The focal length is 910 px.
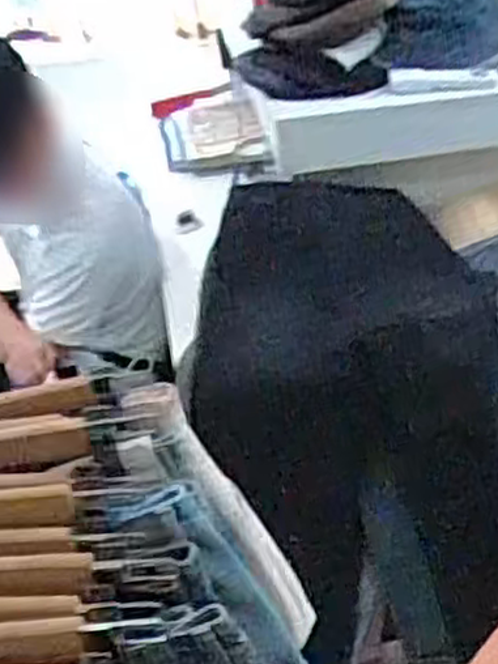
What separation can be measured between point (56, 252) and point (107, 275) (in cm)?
11.4

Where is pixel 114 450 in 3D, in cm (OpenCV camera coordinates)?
(-9.9, 9.0, 69.0)

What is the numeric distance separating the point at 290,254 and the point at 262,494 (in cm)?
40.5

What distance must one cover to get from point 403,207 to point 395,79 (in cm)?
19.6

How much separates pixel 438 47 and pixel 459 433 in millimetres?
624

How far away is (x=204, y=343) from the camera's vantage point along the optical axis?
1.48 m

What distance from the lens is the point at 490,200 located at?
1.53m

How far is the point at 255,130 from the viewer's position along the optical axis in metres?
2.06

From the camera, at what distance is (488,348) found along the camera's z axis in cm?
149.5

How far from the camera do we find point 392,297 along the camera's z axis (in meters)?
1.51

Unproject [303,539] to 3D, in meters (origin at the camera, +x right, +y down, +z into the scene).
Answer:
(0.093, 0.359, 1.545)

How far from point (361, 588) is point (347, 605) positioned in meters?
0.04

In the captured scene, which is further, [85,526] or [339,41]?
[339,41]

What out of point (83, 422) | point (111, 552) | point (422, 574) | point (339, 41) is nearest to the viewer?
point (111, 552)

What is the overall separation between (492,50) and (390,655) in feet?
3.44

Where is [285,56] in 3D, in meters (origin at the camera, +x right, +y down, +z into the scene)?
(0.061, -0.410, 1.450)

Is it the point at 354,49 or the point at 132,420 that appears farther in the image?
the point at 354,49

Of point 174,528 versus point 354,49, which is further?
point 354,49

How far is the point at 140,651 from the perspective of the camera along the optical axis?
0.55 metres

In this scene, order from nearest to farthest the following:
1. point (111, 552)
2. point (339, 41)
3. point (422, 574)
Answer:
point (111, 552) < point (339, 41) < point (422, 574)

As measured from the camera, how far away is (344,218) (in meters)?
1.51

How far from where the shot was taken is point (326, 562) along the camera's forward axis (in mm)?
1552

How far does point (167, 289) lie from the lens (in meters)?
1.77
